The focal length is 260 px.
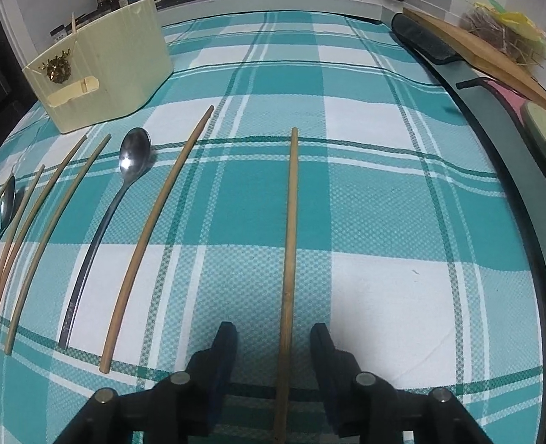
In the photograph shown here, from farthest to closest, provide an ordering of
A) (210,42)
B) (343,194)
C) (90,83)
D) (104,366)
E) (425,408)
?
(210,42), (90,83), (343,194), (104,366), (425,408)

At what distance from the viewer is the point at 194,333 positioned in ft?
0.400

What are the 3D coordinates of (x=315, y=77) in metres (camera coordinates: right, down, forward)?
(0.046, -0.164, 0.258)

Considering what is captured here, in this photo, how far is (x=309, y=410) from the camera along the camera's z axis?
0.098 m

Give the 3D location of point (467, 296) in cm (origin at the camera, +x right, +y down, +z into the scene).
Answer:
(12.0, 4.1, 12.2)

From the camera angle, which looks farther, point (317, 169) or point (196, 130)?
point (196, 130)

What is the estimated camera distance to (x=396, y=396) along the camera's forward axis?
0.060 meters

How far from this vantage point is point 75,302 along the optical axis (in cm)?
13.1

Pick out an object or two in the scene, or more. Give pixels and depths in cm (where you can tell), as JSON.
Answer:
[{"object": "spoon", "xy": [132, 153], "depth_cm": 17.9}, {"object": "wooden board", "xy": [488, 56]}, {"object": "cream utensil holder", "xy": [103, 73], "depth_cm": 19.3}]

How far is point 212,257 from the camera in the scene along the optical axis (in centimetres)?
14.5

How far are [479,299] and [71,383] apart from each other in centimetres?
26.4

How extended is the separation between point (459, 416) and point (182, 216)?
174 mm

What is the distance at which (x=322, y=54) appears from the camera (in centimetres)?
30.3

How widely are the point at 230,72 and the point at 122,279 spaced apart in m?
0.260

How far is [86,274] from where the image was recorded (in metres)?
0.143

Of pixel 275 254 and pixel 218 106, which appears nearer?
pixel 275 254

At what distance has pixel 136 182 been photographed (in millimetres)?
185
